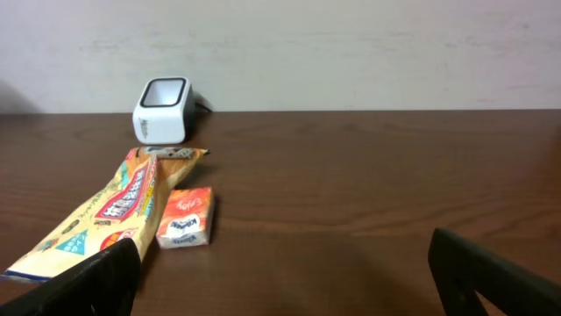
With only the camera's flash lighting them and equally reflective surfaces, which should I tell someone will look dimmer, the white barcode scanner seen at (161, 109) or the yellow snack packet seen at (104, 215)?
the white barcode scanner
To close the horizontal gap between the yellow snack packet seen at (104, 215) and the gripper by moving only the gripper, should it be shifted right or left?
left
